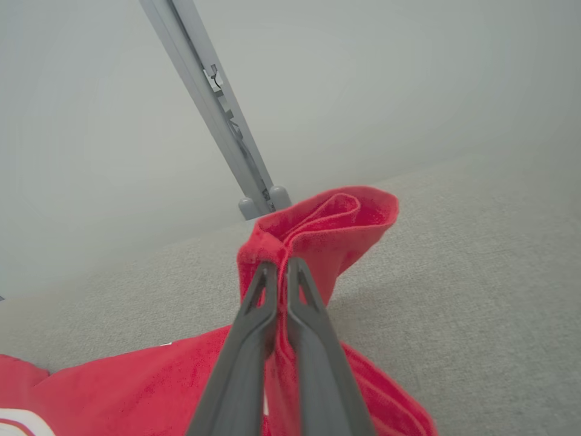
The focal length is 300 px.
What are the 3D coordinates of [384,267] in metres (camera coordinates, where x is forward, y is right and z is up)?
(0.242, 0.076, -0.041)

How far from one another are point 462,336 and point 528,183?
178 mm

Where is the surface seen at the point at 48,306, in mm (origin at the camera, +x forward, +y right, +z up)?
(377, -327, -119)

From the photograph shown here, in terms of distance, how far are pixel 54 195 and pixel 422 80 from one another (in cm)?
81.8

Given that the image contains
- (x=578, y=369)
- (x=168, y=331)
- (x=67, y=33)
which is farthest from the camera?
(x=67, y=33)

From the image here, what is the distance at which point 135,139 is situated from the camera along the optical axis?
1.983ft

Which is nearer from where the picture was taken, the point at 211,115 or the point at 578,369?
the point at 578,369

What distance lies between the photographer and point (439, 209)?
280 mm

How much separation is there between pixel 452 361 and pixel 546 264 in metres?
0.10

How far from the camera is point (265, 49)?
0.52 meters

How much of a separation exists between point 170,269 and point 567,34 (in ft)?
2.30

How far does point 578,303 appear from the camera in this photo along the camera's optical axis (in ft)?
0.58

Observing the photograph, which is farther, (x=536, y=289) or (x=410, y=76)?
(x=410, y=76)

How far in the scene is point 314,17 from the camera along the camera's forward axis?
1.610 ft

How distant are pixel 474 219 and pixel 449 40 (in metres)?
0.39

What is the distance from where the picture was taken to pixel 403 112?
578 millimetres

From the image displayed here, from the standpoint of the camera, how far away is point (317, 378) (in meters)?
0.06

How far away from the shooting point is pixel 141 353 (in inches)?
9.33

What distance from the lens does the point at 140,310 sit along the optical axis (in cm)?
29.6

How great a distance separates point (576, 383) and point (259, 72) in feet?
1.83

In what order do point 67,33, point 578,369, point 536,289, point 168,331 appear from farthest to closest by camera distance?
point 67,33
point 168,331
point 536,289
point 578,369

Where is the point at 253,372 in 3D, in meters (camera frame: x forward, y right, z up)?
(0.062, -0.008, -0.033)

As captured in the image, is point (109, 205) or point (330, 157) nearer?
point (330, 157)
